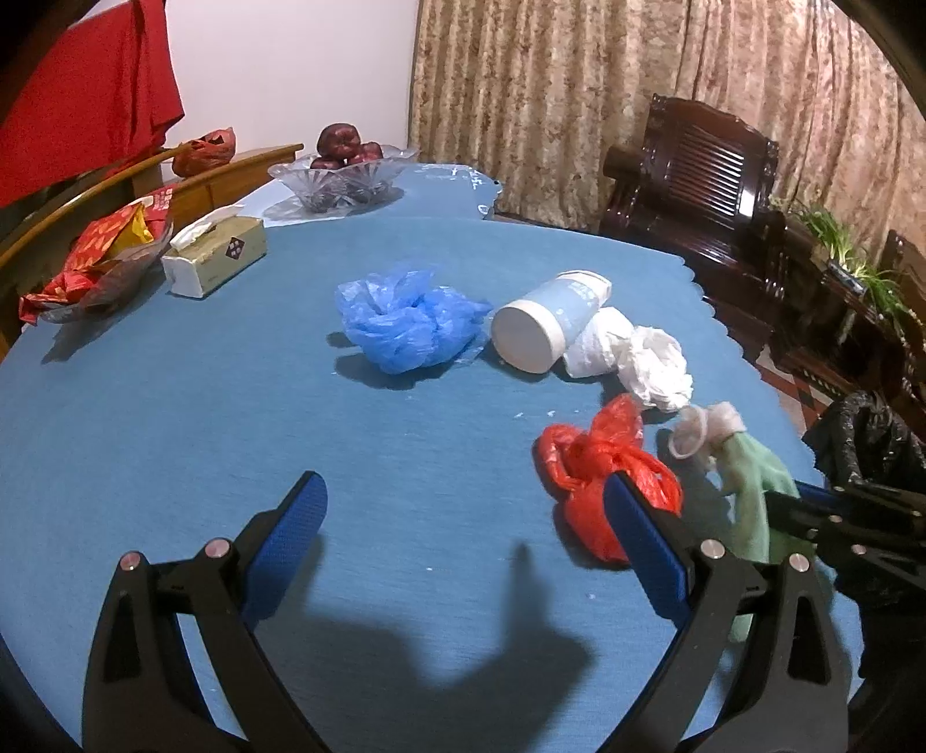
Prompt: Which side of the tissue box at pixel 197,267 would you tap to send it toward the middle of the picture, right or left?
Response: left

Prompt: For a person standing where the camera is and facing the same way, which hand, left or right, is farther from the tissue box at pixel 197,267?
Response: right

